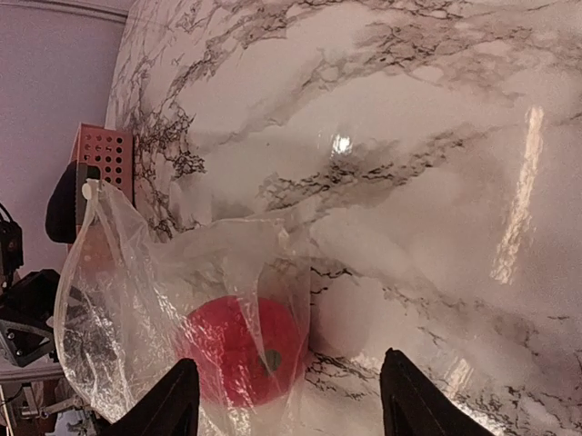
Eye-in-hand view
<question>What's the approach distance from the fingertips to the bag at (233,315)?
Options: 2.6 inches | 1.6 inches</question>
<answer>1.6 inches</answer>
<question>How far forward, along the gripper's axis, is the red fruit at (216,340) from the tips of the jaws?
Options: 0.7 inches | 1.3 inches</question>
<answer>1.3 inches</answer>
<question>am I lined up on the bag to within 0.56 inches
Options: Yes | No</question>
<answer>No</answer>
<question>What lateral offset do the fingertips have to make up to be aligned with the red fruit?
Options: 1.2 inches right | 1.2 inches left</question>
<answer>1.2 inches left</answer>
